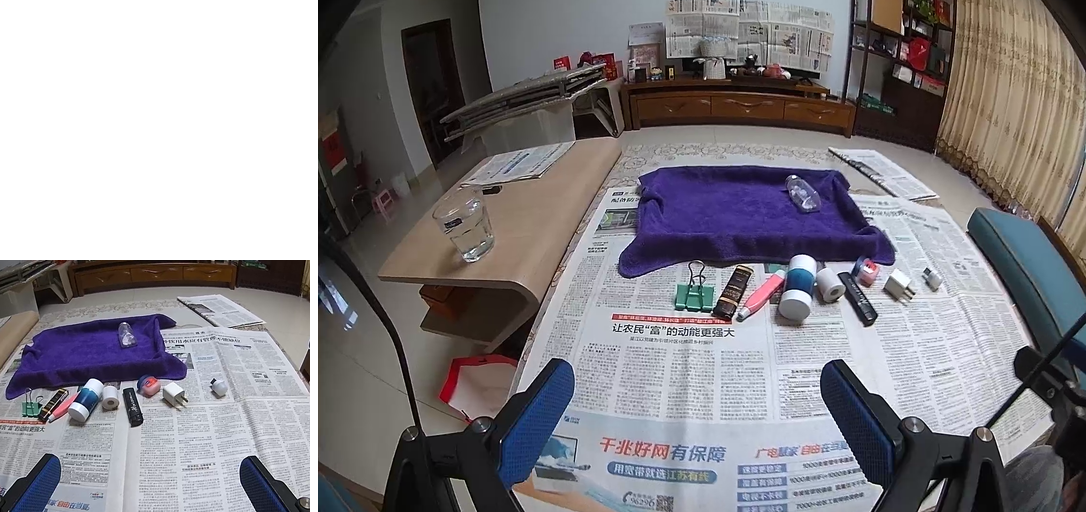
### Depth comparison between the purple towel located at (96, 354) and the folded newspaper located at (222, 310): which is farther?
The folded newspaper sits farther back.

### Between the surface at (136, 319) and the surface at (205, 401), which is at greater depth?
It would be the surface at (136, 319).

### Which object lies further away from the lens, the surface at (75, 470) or the surface at (62, 421)?
The surface at (62, 421) is farther.

### What's the depth to the surface at (95, 474)? Answer in centimeters.
It's roughly 27.5 cm from the lens.

### How far does the surface at (51, 482) lie from the point of view of this shot? Answer in centimeters.
That's 9.0 cm.

